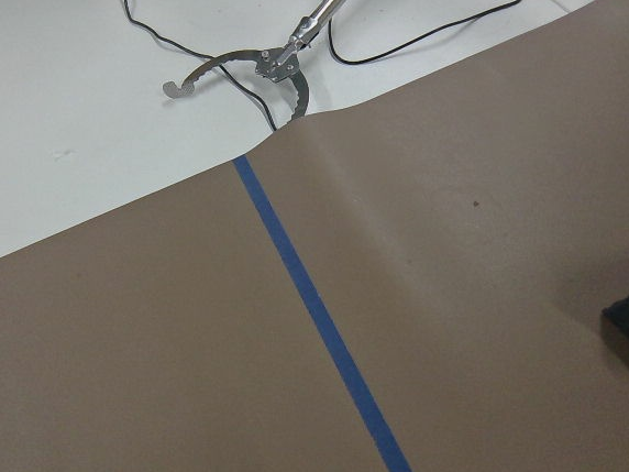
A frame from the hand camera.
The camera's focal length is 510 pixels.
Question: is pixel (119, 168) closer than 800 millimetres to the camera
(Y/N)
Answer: Y

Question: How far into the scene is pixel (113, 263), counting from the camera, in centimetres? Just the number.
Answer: 33.3

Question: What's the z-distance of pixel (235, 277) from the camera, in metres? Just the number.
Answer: 0.317

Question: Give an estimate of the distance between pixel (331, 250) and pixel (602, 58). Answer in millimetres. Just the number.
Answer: 250

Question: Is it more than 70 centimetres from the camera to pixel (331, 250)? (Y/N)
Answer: N

